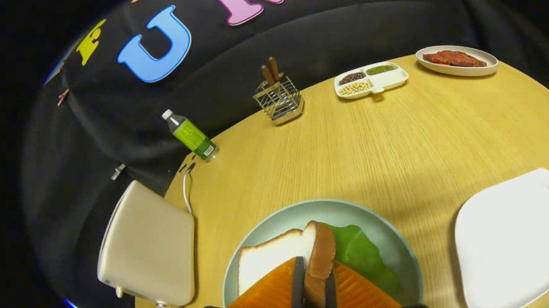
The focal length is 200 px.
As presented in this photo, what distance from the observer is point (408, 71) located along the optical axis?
34.6 centimetres

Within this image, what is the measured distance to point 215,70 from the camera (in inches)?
23.80

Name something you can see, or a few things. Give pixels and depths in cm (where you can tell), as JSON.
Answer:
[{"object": "greens", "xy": [363, 254]}, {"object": "bread slice", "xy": [320, 254]}, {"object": "plate", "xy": [402, 243], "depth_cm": 11.9}]

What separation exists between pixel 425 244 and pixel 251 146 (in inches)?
16.34

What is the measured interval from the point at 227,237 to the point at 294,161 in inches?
6.88

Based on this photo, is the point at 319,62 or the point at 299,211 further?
the point at 319,62

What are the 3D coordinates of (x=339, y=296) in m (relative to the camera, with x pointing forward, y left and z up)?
(0.074, -0.029, -0.082)

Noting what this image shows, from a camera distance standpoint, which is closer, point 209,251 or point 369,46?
point 209,251

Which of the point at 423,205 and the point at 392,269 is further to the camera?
the point at 423,205

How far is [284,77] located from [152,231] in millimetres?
442

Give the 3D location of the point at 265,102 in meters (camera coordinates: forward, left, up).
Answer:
(0.463, 0.024, 0.139)

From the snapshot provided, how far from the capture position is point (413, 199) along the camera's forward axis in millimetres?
157

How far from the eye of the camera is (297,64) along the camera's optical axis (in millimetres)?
563

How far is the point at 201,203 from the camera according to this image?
421 mm

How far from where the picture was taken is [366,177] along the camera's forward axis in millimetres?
216

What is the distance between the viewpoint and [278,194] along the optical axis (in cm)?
28.7

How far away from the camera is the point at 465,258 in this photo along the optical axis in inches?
3.17

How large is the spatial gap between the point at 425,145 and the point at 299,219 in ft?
0.596
